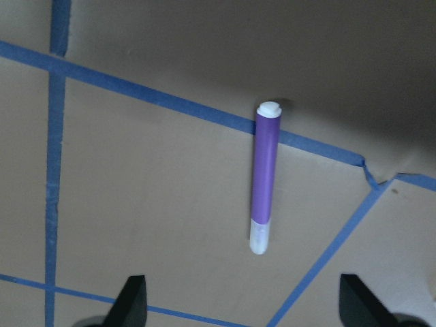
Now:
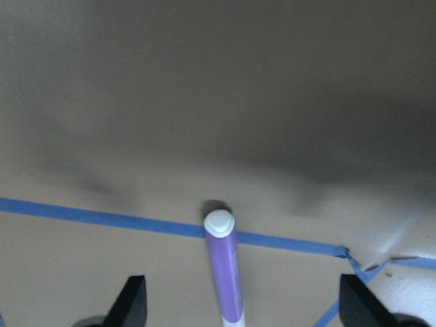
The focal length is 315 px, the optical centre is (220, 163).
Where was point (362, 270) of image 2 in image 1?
[373, 183]
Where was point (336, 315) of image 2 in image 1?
[346, 237]
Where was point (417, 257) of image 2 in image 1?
[420, 174]
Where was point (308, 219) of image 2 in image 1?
[339, 122]
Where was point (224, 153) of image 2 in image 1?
[287, 48]
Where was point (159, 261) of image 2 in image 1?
[210, 156]
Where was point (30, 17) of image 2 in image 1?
out of view
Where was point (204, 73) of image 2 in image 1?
out of view
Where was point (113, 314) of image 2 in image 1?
on the gripper
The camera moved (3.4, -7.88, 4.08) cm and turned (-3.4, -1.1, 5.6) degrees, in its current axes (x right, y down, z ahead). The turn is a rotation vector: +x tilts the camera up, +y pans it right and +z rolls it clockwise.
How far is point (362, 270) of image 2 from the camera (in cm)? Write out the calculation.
Match in image 1: (373, 183)
Lens distortion: small
With the camera's turn undone = (373, 183) rotated by (3.4, 1.1, -5.6) degrees = (381, 149)
Disparity in y = 149 - 270 = -121 px
Pixels from centre = 149 - 163 = -14 px
Depth = (focal length * move down - pixels from centre * move ahead) / disparity = (315 * (-7.88) - (-14) * 4.08) / (-121) = (-2482.2 - (-57.12)) / (-121) = -2425.08 / (-121) = 20.0 cm
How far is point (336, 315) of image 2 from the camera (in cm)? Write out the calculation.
Match in image 1: (346, 237)
Lens distortion: small
With the camera's turn undone = (346, 237) rotated by (3.4, 1.1, -5.6) degrees = (357, 205)
Disparity in y = 205 - 315 = -110 px
Pixels from centre = 205 - 163 = 42 px
Depth = (focal length * move down - pixels from centre * move ahead) / disparity = (315 * (-7.88) - 42 * 4.08) / (-110) = (-2482.2 - 171.36) / (-110) = -2653.56 / (-110) = 24.1 cm
